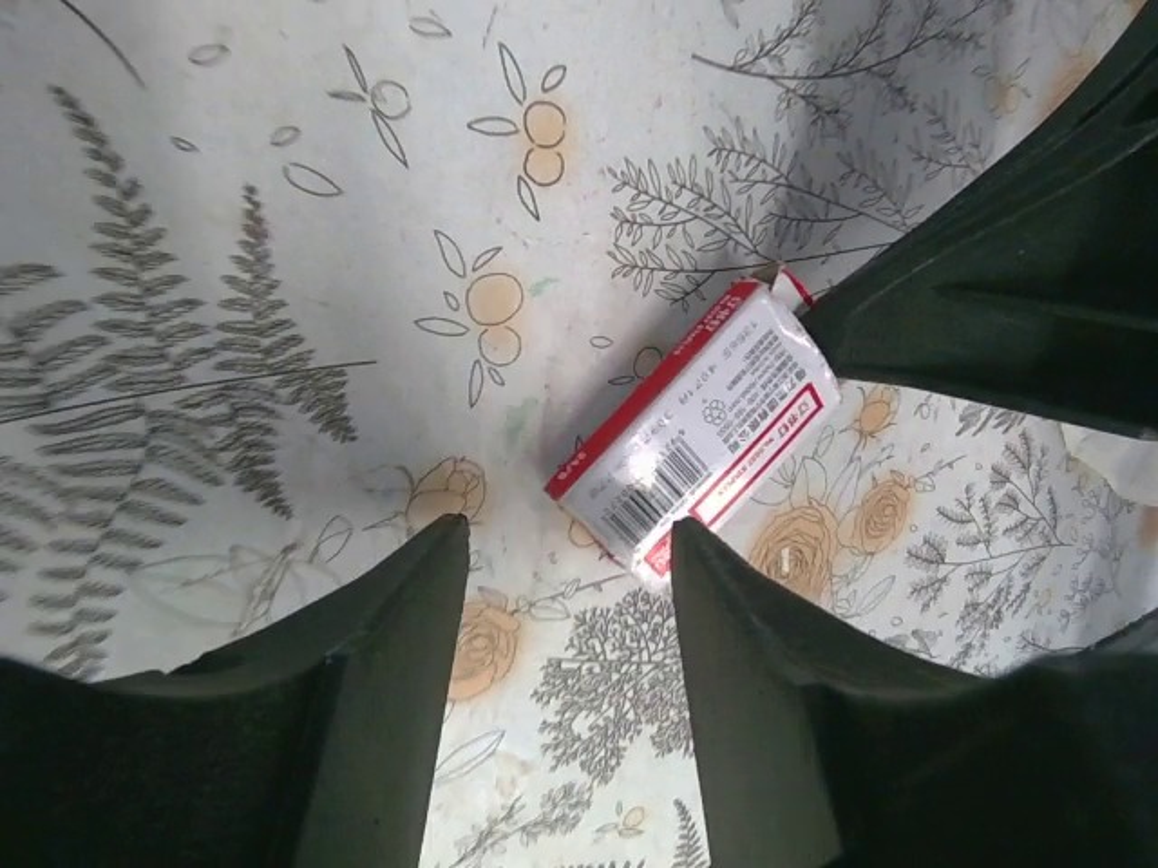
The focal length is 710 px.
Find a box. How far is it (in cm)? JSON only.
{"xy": [746, 384], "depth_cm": 15.9}
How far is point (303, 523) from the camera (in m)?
0.140
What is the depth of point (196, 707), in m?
0.045
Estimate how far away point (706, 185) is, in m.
0.166
